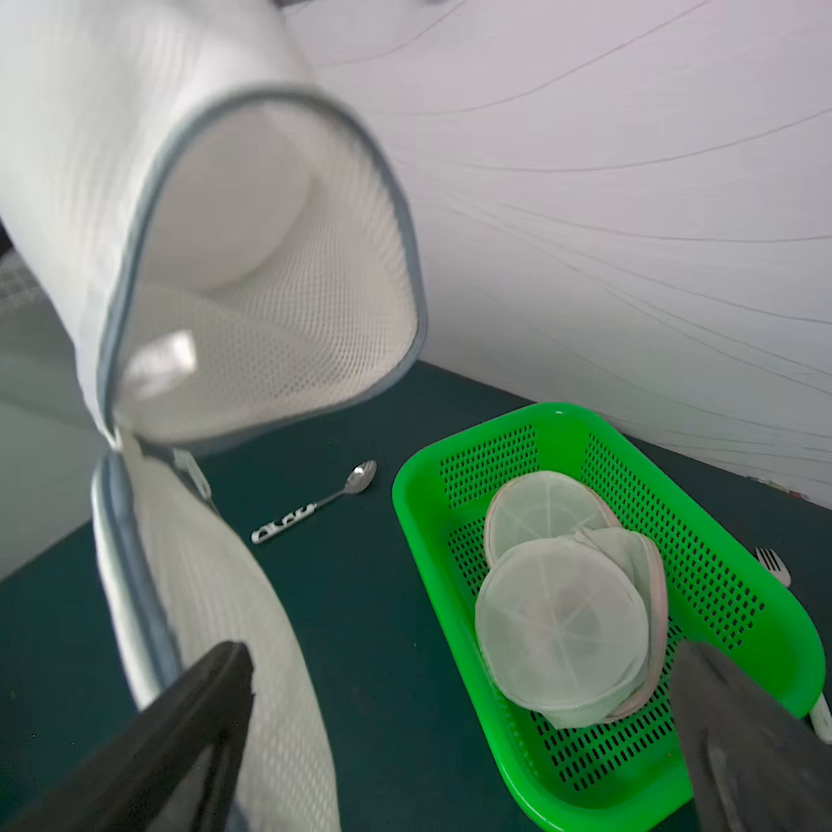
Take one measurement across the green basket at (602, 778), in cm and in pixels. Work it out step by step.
Physical size ~ 27.5 cm
Opposite edges: (460, 671), (745, 549)
Size in the image = sqrt((745 - 460)**2 + (671 - 549)**2) = 310 px
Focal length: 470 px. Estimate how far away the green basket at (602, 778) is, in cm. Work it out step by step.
Distance from the camera = focal length * physical size / size in the image = 470 * 27.5 / 310 = 41.7 cm
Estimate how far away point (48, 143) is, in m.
0.133
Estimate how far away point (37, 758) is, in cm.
45.1
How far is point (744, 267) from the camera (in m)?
0.506
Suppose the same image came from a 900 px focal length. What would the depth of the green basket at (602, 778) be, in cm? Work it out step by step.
Distance from the camera = focal length * physical size / size in the image = 900 * 27.5 / 310 = 79.8 cm
